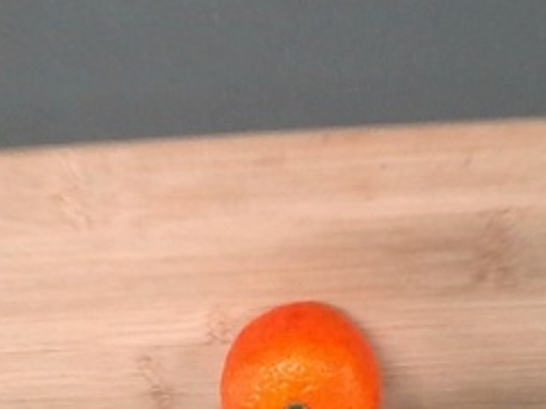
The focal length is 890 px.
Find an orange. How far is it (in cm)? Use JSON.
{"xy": [298, 378], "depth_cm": 35.1}
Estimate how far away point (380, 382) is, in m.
0.376
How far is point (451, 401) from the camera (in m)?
0.408
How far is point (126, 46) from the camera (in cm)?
38.1
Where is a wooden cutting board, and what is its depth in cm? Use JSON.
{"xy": [74, 284], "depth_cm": 40.4}
